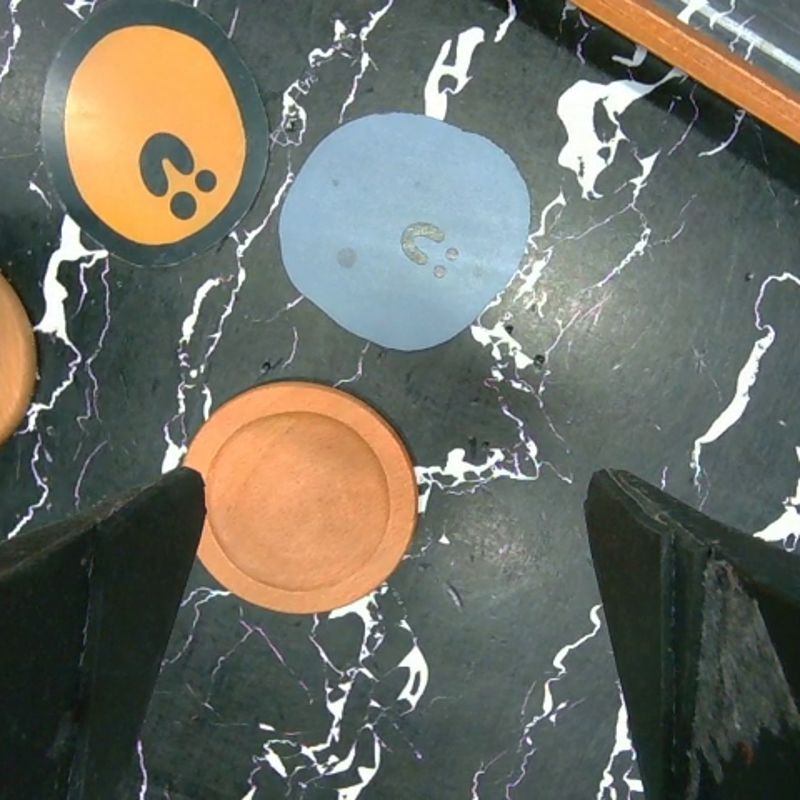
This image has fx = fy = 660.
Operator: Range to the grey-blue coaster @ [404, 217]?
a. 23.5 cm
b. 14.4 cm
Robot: a
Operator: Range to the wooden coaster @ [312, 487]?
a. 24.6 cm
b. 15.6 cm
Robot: a
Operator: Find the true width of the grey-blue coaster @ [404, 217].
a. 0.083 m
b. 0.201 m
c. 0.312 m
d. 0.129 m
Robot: a
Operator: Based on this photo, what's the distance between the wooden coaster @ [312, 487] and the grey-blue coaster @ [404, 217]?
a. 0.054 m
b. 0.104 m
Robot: b
